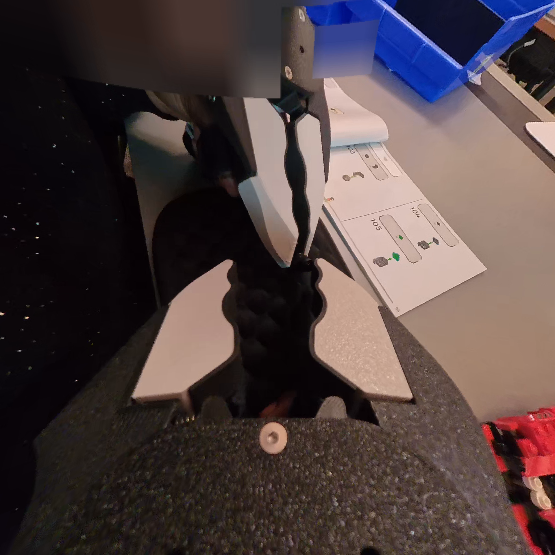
Operator: Guess how far the open instruction booklet at 405,240 is from the lens.
[A] 13.6 centimeters
[B] 22.0 centimeters
[C] 8.5 centimeters
Robot: [B]
Operator: Please estimate how far the open instruction booklet at 405,240 lies from the surface at 453,135.
[A] 24.3 centimeters
[B] 13.8 centimeters
Robot: [A]
Operator: How far back from the lens is the surface at 364,336?
[A] 4.9 centimeters
[B] 12.8 centimeters
[C] 7.9 centimeters
Robot: [C]
Operator: Distance of the surface at 243,223 from the lens?
[A] 8.4 centimeters
[B] 16.5 centimeters
[C] 2.2 centimeters
[D] 4.3 centimeters
Robot: [B]
Operator: How far away does the surface at 453,135 sit from the point where this was shot?
[A] 8.8 centimeters
[B] 33.4 centimeters
[C] 17.1 centimeters
[D] 64.9 centimeters
Robot: [B]
